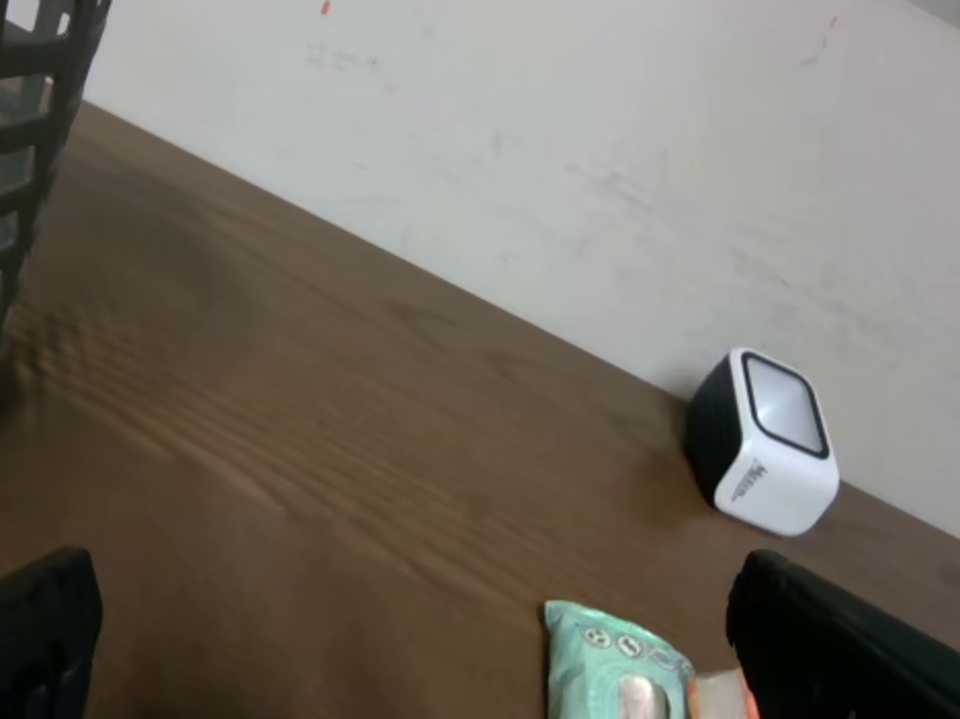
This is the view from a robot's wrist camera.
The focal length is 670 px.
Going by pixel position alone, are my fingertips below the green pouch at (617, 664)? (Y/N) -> N
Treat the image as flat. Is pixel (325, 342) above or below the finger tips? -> above
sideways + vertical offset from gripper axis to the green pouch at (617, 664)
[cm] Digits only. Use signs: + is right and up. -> +9, -18
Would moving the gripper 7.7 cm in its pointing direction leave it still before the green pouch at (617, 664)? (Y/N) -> Y
